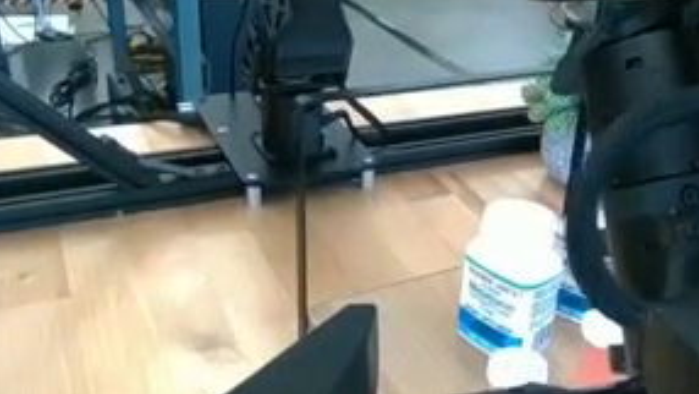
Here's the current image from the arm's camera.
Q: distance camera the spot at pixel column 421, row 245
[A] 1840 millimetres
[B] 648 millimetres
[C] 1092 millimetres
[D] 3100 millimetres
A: B
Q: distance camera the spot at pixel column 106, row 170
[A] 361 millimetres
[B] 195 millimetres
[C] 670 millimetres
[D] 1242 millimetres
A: C
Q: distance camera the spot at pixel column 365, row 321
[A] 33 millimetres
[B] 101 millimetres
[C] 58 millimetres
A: B
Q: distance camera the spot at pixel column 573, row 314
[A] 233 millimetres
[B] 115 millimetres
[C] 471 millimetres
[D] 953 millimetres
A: C
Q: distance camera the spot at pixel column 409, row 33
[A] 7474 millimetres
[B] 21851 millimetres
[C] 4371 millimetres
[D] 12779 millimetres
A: C
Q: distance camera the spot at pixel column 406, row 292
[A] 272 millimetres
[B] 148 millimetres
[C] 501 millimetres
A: C
